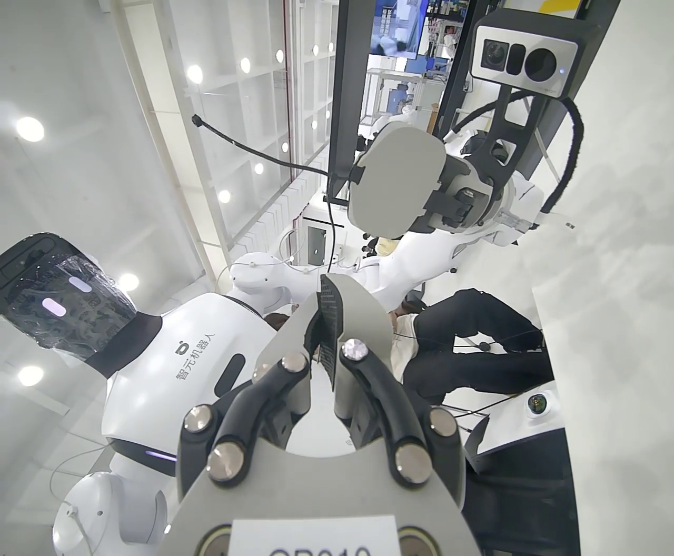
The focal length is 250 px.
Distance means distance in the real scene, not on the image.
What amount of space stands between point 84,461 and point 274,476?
12.271 feet

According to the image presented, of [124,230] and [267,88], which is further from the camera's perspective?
[267,88]

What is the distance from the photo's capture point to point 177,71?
6.969 ft

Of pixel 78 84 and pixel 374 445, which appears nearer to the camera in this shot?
pixel 374 445

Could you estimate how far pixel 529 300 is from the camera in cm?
109.7

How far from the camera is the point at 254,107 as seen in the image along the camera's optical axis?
3.258 metres

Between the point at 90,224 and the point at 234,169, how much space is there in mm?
1701

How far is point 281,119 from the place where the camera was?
3782 mm

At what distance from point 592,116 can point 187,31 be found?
335.3 centimetres

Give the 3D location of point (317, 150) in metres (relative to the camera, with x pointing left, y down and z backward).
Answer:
(0.222, -2.307, -4.599)

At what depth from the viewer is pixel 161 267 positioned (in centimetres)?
298.2

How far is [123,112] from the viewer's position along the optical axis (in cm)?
213.0

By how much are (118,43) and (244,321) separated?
302.0 centimetres

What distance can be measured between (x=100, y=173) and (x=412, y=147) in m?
3.014

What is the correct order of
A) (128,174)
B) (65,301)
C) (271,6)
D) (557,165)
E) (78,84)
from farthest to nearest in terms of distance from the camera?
(271,6)
(128,174)
(78,84)
(65,301)
(557,165)

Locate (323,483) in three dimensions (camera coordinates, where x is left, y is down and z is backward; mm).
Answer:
(1, 46, -55)

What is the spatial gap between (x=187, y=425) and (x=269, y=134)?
429.7 centimetres

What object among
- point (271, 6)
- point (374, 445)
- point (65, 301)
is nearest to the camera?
point (374, 445)

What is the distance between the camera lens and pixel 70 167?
1.914 meters

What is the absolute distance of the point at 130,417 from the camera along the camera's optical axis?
0.328 m

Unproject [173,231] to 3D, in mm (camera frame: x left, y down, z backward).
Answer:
(1873, -522, -2989)

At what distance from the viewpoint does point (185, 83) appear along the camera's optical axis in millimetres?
2250
